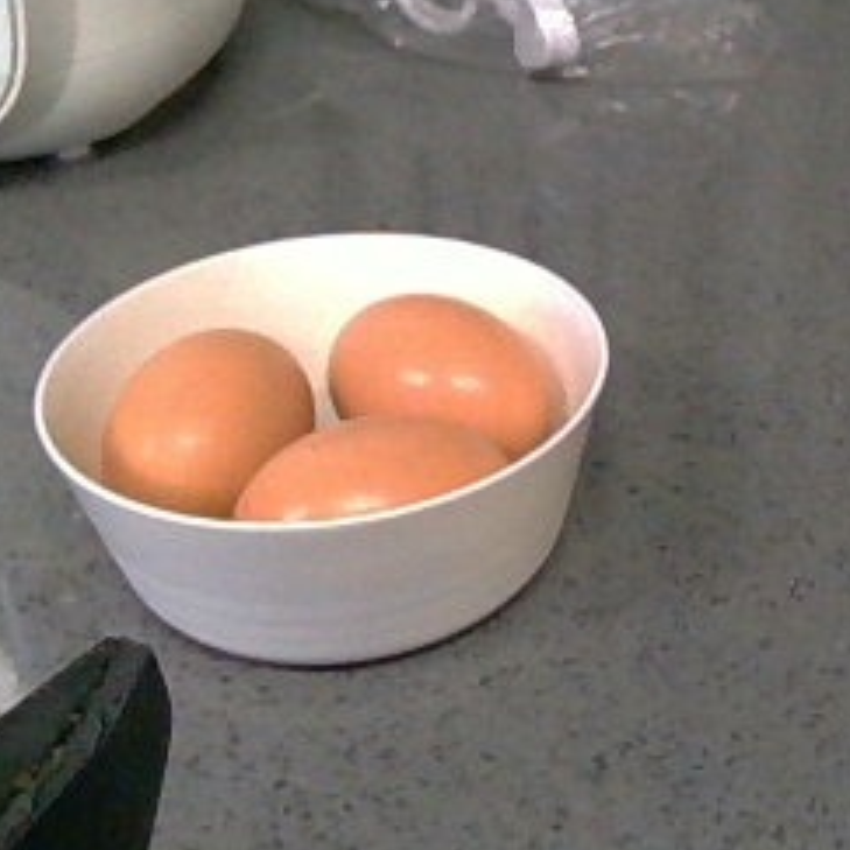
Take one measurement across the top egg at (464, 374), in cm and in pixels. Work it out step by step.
Physical size ~ 5.2 cm
Opposite edges: (336, 342), (560, 399)
Size in the image = sqrt((560 - 336)**2 + (399 - 342)**2) = 231 px
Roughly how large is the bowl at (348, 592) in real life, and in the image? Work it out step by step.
Physical size ~ 10.4 cm
Opposite edges: (47, 447), (582, 447)
Size in the image = 582 - 47 = 535 px
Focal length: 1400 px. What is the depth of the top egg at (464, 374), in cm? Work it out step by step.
Depth = focal length * physical size / size in the image = 1400 * 5.2 / 231 = 31.5 cm
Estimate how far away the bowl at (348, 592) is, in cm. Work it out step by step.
Depth = focal length * physical size / size in the image = 1400 * 10.4 / 535 = 27.2 cm
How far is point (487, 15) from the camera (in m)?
0.60
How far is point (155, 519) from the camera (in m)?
0.24
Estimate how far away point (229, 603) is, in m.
0.26
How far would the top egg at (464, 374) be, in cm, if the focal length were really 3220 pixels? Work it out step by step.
Depth = focal length * physical size / size in the image = 3220 * 5.2 / 231 = 72.5 cm
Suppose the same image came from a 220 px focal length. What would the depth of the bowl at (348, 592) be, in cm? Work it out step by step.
Depth = focal length * physical size / size in the image = 220 * 10.4 / 535 = 4.3 cm
